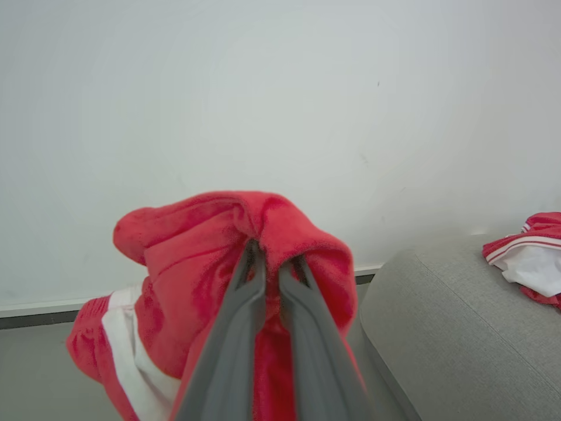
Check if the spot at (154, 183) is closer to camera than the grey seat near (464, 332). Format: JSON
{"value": false}
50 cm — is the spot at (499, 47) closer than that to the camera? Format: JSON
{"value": false}
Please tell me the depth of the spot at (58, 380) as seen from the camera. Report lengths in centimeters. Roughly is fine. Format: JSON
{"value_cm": 54}
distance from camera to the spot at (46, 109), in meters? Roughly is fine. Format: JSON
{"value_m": 0.45}
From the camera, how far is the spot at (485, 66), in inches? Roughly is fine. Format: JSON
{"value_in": 27}
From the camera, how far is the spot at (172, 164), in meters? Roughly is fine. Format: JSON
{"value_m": 0.56}
